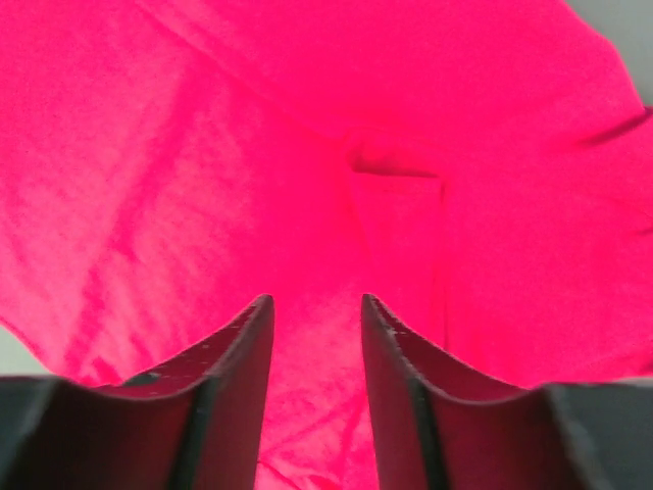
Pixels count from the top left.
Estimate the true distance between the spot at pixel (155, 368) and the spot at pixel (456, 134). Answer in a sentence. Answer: The spot at pixel (456, 134) lies at a distance from the spot at pixel (155, 368) of about 16.2 centimetres.
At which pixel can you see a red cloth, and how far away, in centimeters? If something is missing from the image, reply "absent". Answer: (255, 153), 20.1 centimetres
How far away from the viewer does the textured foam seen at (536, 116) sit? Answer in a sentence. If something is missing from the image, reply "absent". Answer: absent
